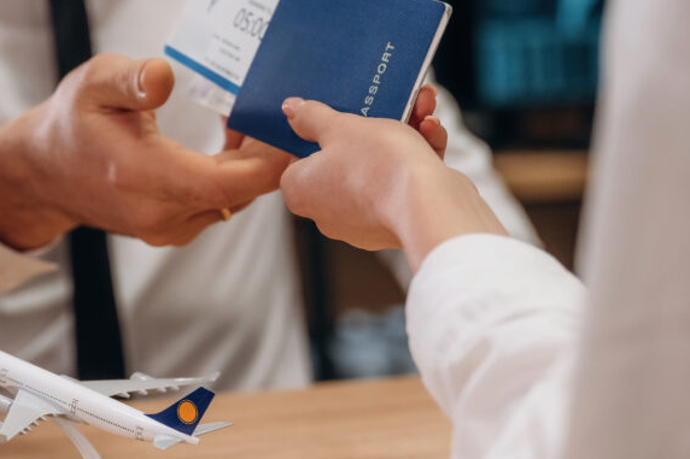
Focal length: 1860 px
Checking: how far is the boarding pass ticket located at (227, 19) from my camera right now? -> 104.6 centimeters
Which is farther away in this picture, the blurred computer monitor located at (541, 3) or the model airplane? -> The blurred computer monitor
point (678, 307) further than 100 centimeters from cam
Answer yes or no. -> No
Would you say point (630, 207) sits under 40 centimeters away from the camera? Answer yes or no. -> No
how far is it point (678, 307) to the model airplane located at (81, 400) -> 40.6 centimeters
Ranking the passport cover and point (197, 345) by distance from the camera, which comes out farther? -> Point (197, 345)
How far back from the lens is point (199, 272)? -> 148.2 centimeters
How distant is the blurred computer monitor located at (541, 3) from the passport cover located at (338, 54)? -> 162.1 centimeters
